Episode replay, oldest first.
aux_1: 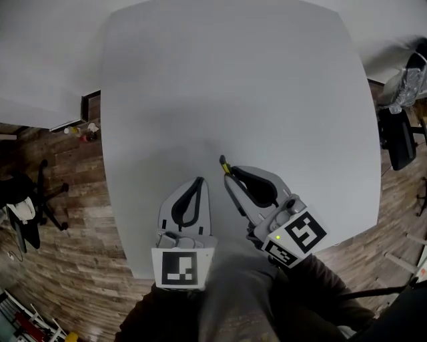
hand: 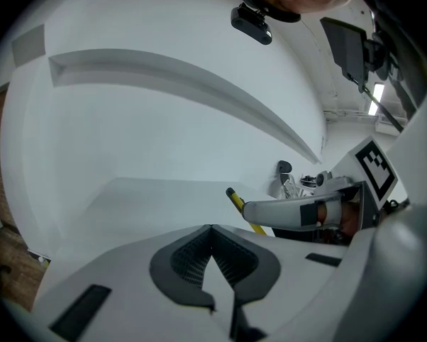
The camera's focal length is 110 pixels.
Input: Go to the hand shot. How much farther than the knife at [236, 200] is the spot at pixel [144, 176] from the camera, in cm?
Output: 48.4 centimeters
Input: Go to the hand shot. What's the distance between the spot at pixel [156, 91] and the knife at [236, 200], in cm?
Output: 78.3 centimeters
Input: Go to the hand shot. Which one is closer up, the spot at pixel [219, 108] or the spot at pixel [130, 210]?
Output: the spot at pixel [130, 210]
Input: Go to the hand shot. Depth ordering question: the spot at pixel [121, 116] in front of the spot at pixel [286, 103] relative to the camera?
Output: yes
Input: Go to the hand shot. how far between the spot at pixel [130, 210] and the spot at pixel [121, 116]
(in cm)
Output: 55.5 centimeters
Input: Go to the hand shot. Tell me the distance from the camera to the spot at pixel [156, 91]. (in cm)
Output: 54.3 centimeters
